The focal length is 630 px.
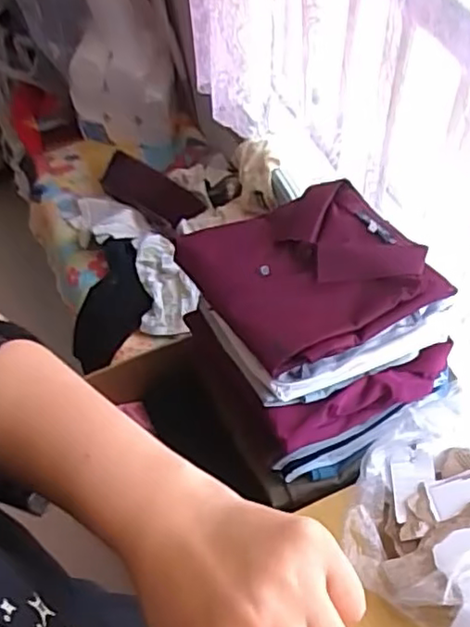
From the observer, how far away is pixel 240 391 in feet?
2.774

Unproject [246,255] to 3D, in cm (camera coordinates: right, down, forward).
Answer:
(1.8, -6.2, 76.3)

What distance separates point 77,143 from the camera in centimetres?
172.8

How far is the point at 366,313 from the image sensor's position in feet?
2.260

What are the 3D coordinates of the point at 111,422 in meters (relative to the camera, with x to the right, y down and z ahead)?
(-0.059, 0.056, 0.319)

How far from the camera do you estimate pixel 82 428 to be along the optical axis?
31.2 cm

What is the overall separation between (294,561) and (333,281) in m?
0.531

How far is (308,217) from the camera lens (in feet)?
2.580

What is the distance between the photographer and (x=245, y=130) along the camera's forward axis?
1.195 m

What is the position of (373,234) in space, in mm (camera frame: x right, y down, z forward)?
(173, -92, 777)

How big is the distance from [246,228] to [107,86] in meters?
0.904

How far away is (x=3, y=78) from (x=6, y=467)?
1.572 metres

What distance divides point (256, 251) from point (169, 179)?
75.0 cm

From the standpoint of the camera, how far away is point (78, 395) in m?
0.332

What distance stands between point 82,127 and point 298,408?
127.8cm

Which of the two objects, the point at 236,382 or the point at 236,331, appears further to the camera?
the point at 236,382

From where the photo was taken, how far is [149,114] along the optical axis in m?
1.635

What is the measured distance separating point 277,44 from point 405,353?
62.0 cm

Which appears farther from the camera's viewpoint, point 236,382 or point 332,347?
point 236,382

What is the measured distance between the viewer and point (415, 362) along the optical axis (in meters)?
0.725
